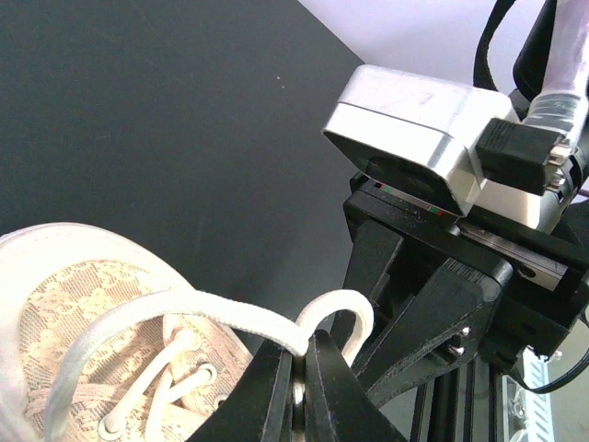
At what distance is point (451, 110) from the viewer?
87mm

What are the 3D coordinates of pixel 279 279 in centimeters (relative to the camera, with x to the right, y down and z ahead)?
(-1.2, 4.1, 26.7)

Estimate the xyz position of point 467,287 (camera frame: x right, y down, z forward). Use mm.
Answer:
(59, 22, 123)

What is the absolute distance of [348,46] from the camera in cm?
61.4

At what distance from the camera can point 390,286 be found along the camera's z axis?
150 mm

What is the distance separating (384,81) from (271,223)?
201 mm

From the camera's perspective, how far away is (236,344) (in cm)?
17.8

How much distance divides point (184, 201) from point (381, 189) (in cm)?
15.1

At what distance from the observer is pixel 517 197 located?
126 millimetres

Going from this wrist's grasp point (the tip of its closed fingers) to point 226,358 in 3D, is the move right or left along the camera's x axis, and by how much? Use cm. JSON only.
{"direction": "left", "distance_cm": 3.3}

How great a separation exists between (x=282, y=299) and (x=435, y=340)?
0.489 ft

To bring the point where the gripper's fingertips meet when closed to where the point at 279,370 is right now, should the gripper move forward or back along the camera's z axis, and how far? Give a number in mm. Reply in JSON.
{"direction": "back", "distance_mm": 28}

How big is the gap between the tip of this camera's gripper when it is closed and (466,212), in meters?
0.065

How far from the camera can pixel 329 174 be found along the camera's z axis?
1.213 feet

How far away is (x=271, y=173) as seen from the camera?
0.322 metres

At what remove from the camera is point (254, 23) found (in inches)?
17.52

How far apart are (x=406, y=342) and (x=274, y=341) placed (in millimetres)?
66

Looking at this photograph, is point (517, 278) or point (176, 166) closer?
point (517, 278)

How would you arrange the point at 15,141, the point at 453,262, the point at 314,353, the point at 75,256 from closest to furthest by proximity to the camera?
the point at 314,353
the point at 453,262
the point at 75,256
the point at 15,141

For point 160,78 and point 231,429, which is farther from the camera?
point 160,78

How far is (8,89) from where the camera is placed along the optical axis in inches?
8.91

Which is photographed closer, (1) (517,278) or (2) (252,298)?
(1) (517,278)

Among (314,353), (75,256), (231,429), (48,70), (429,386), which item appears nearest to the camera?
(231,429)

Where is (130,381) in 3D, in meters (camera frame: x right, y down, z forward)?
(-0.071, 0.068, 0.154)

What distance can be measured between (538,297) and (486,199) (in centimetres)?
4.3

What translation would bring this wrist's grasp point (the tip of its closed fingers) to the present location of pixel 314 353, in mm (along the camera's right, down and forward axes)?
(3, -6, -21)
